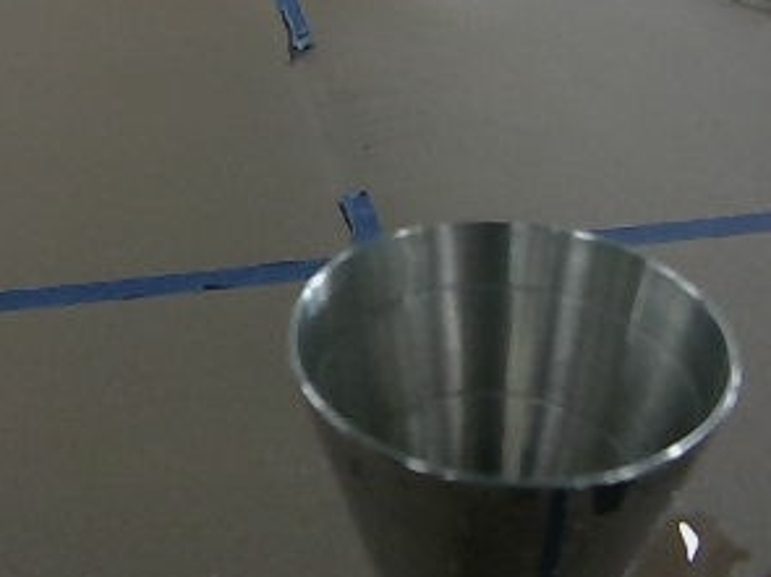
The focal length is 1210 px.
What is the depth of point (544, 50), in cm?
48.4
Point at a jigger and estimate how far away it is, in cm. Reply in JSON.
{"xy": [516, 385], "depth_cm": 14.9}
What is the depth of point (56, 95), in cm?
45.6
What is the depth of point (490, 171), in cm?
40.0
